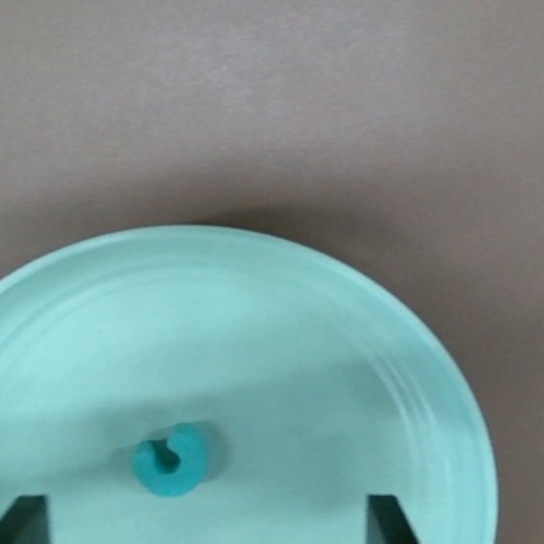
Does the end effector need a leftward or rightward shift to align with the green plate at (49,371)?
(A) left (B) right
(A)
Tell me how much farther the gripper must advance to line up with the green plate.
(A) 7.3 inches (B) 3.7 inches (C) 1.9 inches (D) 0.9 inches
(C)
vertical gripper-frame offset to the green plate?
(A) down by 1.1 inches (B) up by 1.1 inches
(B)
